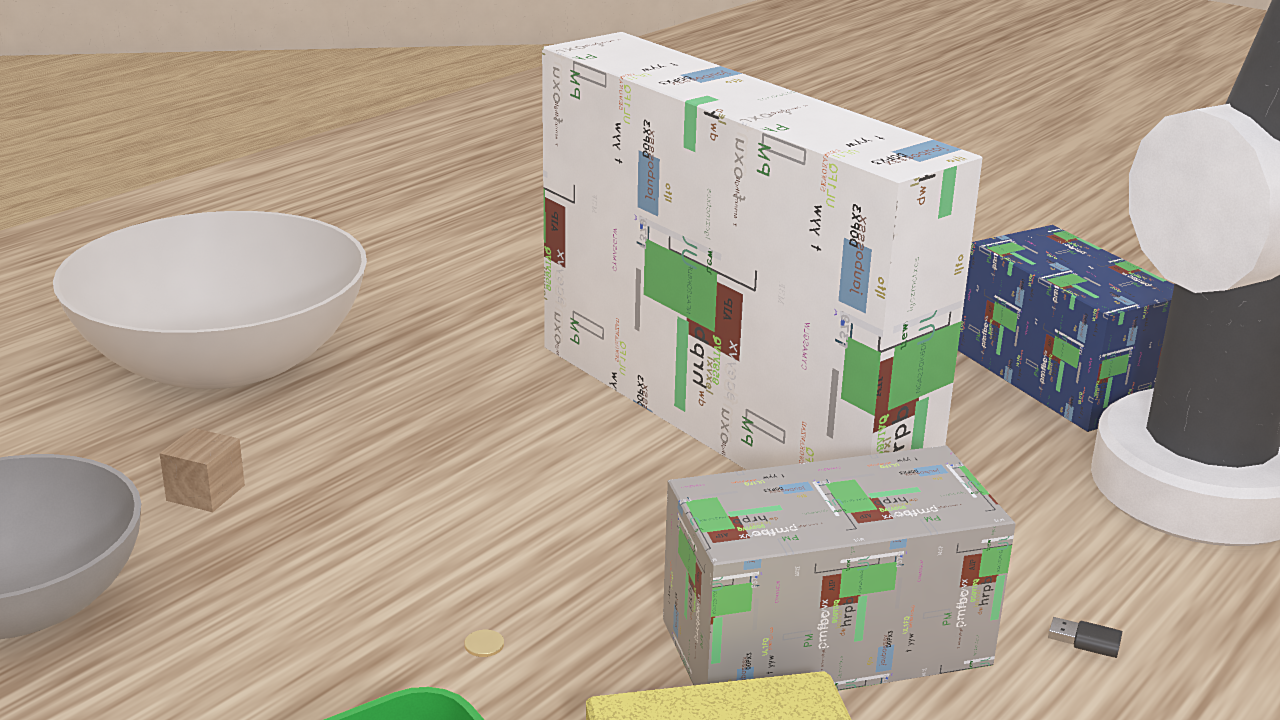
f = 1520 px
Q1. What's the spatial distance between the spot at pixel (314,171) and the box located at (1063,320) in inches? Tell me briefly.
A1. That's roughly 25.3 inches.

Q2. Which is nearest the camera out of the bowl located at (212,293) and the coin located at (484,643)? Tell me briefly.
A2. Should be the coin.

Q3. How far is the spot at pixel (30,583) from where the picture was taken in inches? Tell me briefly.
A3. It's 28.6 inches away.

Q4. Give me the direct distance from the bowl located at (212,293) to the coin located at (484,643). I need it in inches. Tell me briefly.
A4. I'd say 15.8 inches.

Q5. Let me know the depth of the box located at (1063,320). I need it in inches. Tell me briefly.
A5. Somewhere near 34.8 inches.

